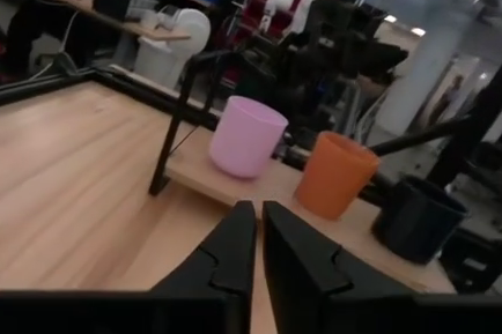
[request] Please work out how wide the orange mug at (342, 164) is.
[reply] 7.9 cm.
